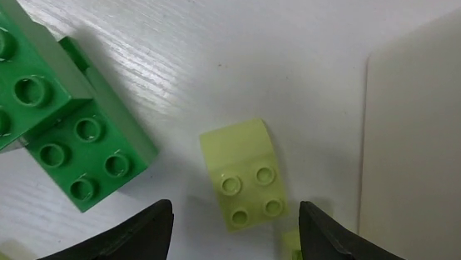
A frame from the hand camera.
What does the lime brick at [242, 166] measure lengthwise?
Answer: 4.8 centimeters
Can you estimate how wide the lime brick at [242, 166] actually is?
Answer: 3.1 centimeters
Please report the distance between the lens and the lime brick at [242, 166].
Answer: 14.8 centimeters
